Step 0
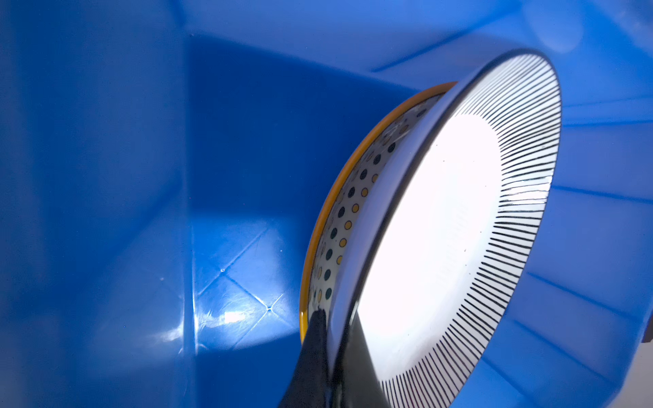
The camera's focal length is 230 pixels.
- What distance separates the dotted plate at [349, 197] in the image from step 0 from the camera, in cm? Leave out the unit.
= 10.4
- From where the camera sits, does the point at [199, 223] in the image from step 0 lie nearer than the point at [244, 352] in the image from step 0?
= Yes
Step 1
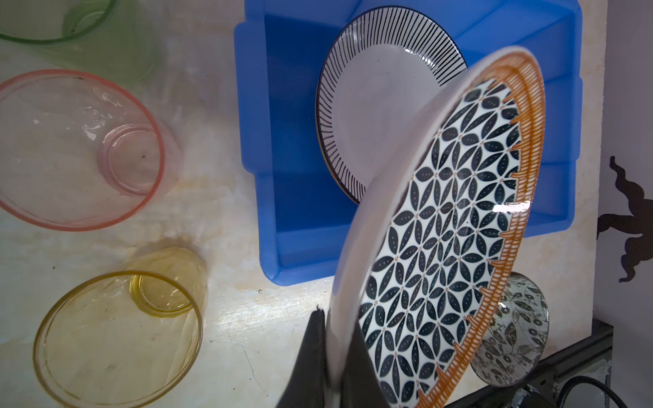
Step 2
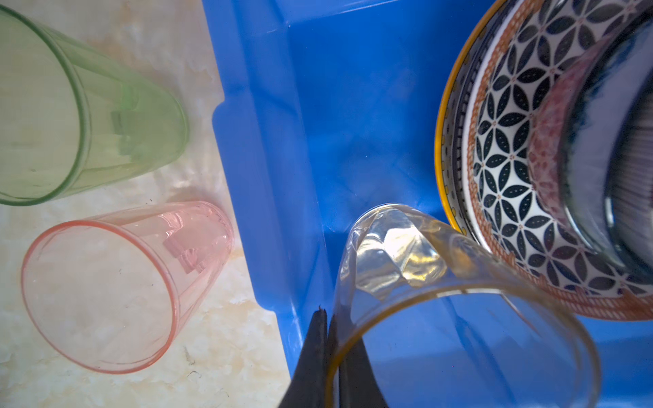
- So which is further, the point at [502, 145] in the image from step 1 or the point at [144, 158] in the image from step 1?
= point at [144, 158] in the image from step 1
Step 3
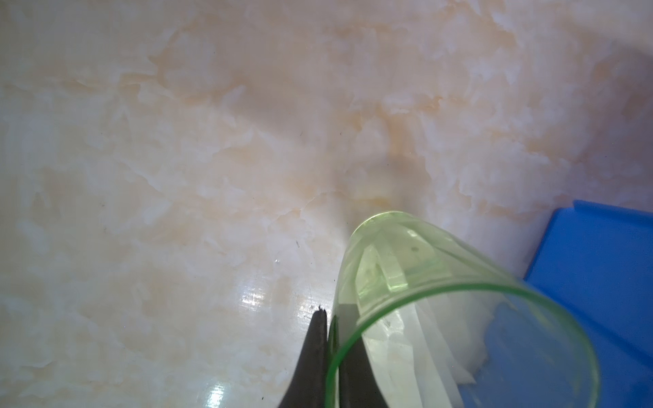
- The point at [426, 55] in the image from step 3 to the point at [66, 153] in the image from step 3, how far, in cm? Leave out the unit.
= 25.2
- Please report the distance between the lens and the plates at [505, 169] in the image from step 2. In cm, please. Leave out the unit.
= 15.5
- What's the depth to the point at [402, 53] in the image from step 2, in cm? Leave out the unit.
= 16.9
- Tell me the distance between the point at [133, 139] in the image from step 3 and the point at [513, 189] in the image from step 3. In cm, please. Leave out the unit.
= 27.7
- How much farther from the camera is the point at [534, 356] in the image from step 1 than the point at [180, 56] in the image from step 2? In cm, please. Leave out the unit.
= 9.5
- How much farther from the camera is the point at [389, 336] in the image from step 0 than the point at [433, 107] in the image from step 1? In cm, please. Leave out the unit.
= 7.6
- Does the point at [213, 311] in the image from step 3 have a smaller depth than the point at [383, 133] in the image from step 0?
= No
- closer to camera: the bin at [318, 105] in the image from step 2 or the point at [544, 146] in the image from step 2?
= point at [544, 146] in the image from step 2
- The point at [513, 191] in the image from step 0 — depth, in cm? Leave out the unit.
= 17.1
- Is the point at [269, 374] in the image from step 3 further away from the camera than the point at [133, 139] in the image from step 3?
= Yes
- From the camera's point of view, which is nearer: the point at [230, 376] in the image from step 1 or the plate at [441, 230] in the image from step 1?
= plate at [441, 230] in the image from step 1
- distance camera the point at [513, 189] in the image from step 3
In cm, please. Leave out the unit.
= 17.6
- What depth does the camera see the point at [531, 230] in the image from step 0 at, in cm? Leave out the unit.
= 17.9
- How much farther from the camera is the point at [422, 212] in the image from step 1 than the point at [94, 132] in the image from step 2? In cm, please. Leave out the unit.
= 4.2
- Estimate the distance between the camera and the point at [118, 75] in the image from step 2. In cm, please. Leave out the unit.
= 12.4
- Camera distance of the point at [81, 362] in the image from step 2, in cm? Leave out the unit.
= 13.0
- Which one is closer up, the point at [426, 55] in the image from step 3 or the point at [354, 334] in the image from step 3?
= point at [354, 334] in the image from step 3
